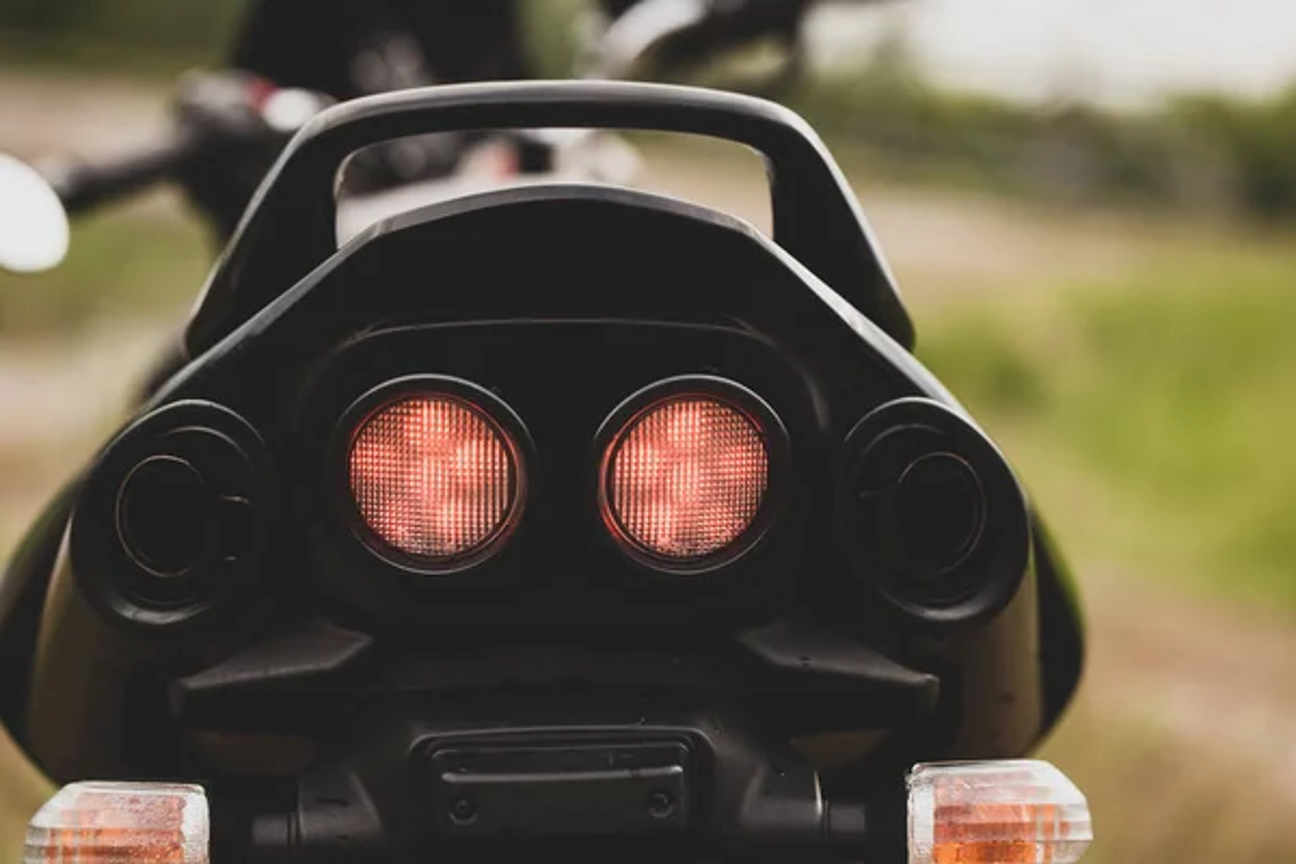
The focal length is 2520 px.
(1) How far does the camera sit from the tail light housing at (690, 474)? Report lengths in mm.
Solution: The tail light housing at (690, 474) sits about 869 millimetres away.
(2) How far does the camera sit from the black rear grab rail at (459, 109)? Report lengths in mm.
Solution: The black rear grab rail at (459, 109) sits about 906 millimetres away.
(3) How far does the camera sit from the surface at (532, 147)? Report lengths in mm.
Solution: The surface at (532, 147) sits about 1298 millimetres away.
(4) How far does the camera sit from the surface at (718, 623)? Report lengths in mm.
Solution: The surface at (718, 623) sits about 878 millimetres away.
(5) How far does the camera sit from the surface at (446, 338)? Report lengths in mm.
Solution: The surface at (446, 338) sits about 873 millimetres away.
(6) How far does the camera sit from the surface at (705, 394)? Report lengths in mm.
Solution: The surface at (705, 394) sits about 858 millimetres away.
